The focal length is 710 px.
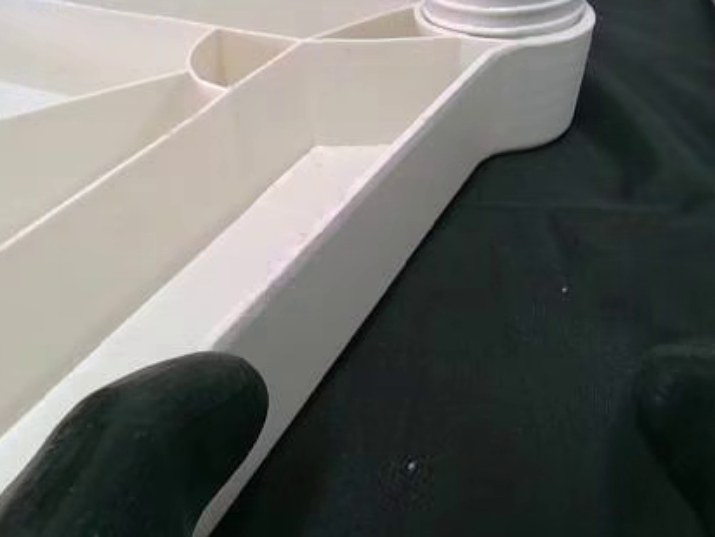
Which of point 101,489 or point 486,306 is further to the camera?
point 486,306

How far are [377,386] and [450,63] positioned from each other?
0.106m

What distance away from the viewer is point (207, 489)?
83 millimetres

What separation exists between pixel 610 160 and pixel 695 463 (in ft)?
0.482

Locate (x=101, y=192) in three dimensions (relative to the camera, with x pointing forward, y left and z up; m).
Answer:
(0.158, 0.057, 0.017)

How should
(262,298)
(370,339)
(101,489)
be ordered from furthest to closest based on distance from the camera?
(370,339) → (262,298) → (101,489)

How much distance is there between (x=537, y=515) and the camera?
0.118 metres

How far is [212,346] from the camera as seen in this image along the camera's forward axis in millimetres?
106

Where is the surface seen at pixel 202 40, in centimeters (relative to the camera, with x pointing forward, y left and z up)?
(23.3, 5.0, 7.3)

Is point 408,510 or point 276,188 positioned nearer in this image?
point 408,510

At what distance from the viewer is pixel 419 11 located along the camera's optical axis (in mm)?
223

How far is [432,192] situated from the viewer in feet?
0.569

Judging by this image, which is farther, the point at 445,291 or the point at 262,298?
the point at 445,291

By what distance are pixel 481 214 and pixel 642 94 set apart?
0.098 metres

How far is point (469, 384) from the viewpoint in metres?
0.144

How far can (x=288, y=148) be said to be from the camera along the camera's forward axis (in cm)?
21.4

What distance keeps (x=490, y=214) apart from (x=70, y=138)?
11.6cm

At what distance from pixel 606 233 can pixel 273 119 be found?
98 millimetres

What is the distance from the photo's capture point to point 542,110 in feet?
0.694

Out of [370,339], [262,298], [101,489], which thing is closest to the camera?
[101,489]

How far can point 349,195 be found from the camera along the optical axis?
135 millimetres

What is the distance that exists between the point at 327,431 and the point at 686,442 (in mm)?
72

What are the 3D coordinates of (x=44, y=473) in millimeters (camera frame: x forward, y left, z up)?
(64, 29, -19)
